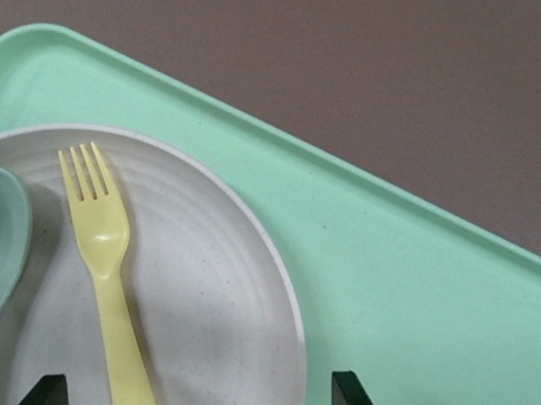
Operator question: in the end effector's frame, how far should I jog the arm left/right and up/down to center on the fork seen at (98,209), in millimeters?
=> Left: 45 millimeters, up: 59 millimeters.
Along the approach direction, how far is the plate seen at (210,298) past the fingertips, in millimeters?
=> 41 millimeters.
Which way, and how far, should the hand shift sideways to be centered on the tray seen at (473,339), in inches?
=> Right: 5 inches.
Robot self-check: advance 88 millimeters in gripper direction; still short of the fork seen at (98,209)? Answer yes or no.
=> No.
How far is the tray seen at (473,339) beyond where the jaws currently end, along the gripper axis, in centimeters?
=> 4 centimeters.
